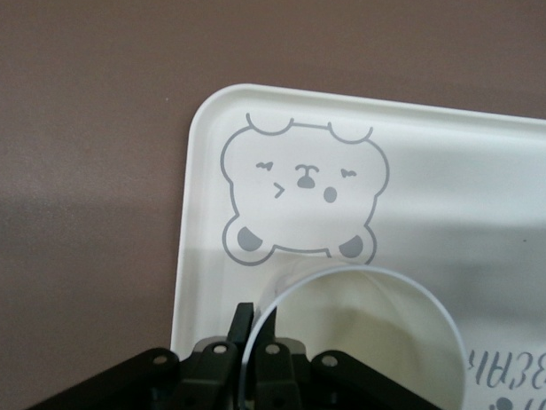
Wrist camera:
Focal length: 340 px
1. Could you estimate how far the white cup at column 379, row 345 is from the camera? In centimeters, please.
18.3
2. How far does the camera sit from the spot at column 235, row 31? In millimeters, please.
210
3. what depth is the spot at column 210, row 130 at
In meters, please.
0.202
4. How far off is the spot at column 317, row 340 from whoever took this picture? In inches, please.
8.0
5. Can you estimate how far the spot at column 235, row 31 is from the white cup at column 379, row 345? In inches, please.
7.9
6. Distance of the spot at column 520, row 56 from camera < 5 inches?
no
